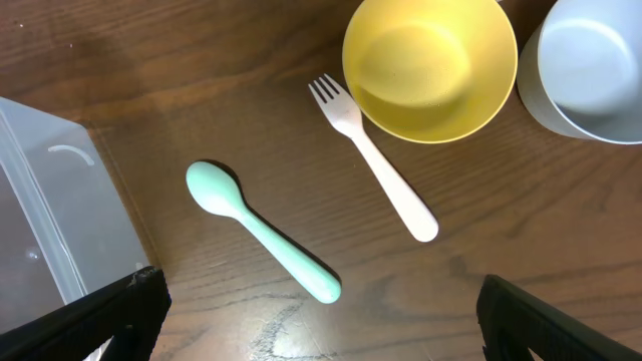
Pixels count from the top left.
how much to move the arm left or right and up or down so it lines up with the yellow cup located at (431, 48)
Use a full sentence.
To aim the arm at the yellow cup located at (431, 48), jog it 9.1 centimeters to the right and 5.8 centimeters up.
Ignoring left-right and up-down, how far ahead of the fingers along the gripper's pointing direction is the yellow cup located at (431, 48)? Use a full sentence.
Depth-wise, along the approach, the yellow cup located at (431, 48) lies in front of the fingers by 21.3 centimeters.
